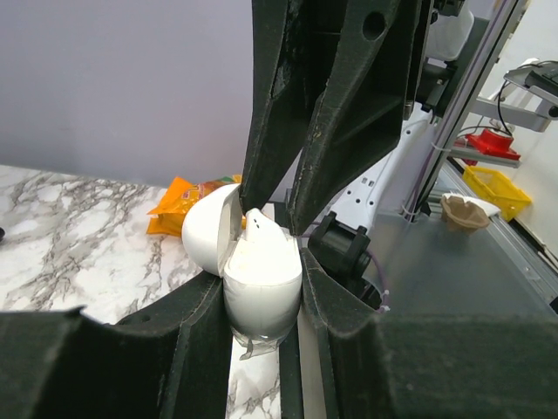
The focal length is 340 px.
Q1. Give me the depth of pixel (30,151). Tell me briefly.
A1. The depth is 28.1 inches.

Q2. How far apart, point to point, are pixel (302,67) and pixel (14,299)? Tell me briefly.
A2. About 19.9 inches, straight-line.

Q3. Looking at this photo, what's the depth of pixel (14,299)? Tell me briefly.
A3. 17.8 inches or so.

Q4. depth from camera for pixel (540,30)
Tell me briefly.
A4. Roughly 93.0 inches from the viewpoint.

Q5. How much is the distance from pixel (30,151) to pixel (206,270)? Tell me briefly.
A5. About 31.8 inches apart.

Q6. Measure pixel (540,30) to pixel (387,239), straight line. Tell me briefly.
A6. Just about 103.5 inches.

Q7. Estimate the distance between the camera and pixel (302,67). Tell me briefly.
A7. I'd estimate 6.1 inches.

Q8. Please report the distance between the lens and pixel (387,239). Tell me briefly.
A8. It's about 28.8 inches away.

